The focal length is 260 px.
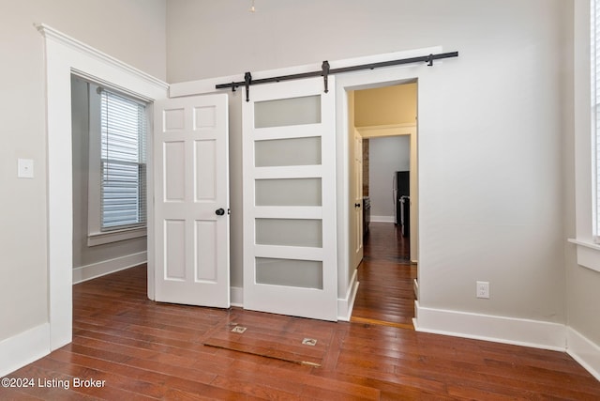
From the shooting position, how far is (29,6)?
180cm

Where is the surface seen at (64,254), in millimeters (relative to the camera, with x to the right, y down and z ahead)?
(-1800, 408, 1979)

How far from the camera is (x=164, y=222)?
9.02 ft

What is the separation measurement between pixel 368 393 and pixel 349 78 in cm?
236

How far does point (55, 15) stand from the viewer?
195 cm

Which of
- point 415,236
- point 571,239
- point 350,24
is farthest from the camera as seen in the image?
point 415,236

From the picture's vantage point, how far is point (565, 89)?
73.6 inches

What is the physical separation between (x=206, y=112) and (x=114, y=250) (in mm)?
2890

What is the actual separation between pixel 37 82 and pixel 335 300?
2.82 m

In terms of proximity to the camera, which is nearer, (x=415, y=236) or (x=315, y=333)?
(x=315, y=333)

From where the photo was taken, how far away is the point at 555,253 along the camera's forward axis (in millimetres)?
1935

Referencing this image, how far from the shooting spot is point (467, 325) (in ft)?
6.83

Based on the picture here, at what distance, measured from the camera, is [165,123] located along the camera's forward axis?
273 cm

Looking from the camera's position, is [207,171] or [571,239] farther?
[207,171]

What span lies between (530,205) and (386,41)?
1.75 meters

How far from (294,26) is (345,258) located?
2256mm

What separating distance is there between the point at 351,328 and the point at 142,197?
4.07 meters

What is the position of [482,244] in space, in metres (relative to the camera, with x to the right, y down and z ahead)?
(1.45, 0.35, 2.07)

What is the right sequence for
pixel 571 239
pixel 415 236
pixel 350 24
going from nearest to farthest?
pixel 571 239, pixel 350 24, pixel 415 236

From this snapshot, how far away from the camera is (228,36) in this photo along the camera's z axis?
2.69 m

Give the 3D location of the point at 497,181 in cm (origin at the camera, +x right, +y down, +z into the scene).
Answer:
(154, -15, 203)

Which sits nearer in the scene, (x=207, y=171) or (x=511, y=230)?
(x=511, y=230)

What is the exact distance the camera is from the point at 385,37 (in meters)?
2.25
